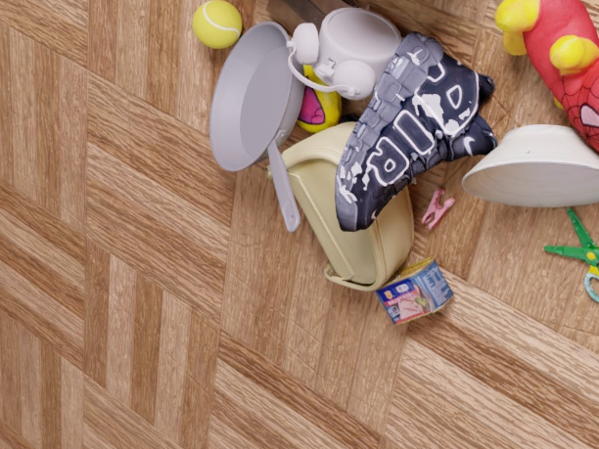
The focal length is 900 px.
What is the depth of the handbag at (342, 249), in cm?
115.5
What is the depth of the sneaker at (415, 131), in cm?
100.4
